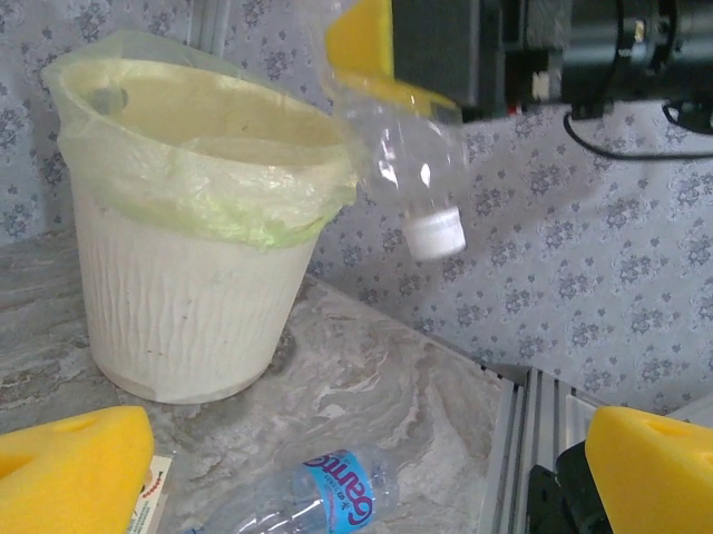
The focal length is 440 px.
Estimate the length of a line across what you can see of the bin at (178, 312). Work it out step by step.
Physical span: about 40.3 cm
Edge pixels: (185, 47), (246, 388)
Span in pixels = sqrt((246 - 185)^2 + (388 - 47)^2) = 346 px
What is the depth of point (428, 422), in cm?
57.1
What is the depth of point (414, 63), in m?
0.169
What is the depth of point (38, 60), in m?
0.525
